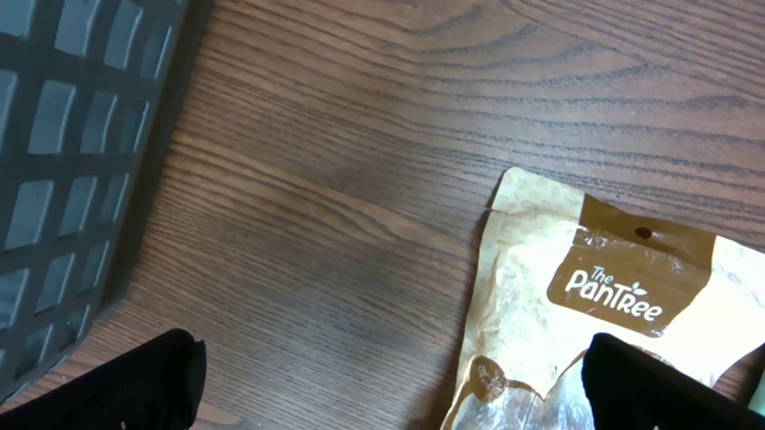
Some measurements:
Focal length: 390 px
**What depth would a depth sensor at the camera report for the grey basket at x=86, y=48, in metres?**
The grey basket at x=86, y=48 sits about 0.140 m away.

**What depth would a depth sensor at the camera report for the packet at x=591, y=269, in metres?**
The packet at x=591, y=269 sits about 0.205 m away.

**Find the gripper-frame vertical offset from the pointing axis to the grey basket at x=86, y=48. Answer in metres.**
Move the gripper 0.066 m up.

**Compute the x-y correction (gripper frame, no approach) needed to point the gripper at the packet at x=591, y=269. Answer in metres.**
You'd move 0.110 m right and 0.043 m down.

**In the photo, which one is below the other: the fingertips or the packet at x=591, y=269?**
In the photo, the fingertips are below the packet at x=591, y=269.

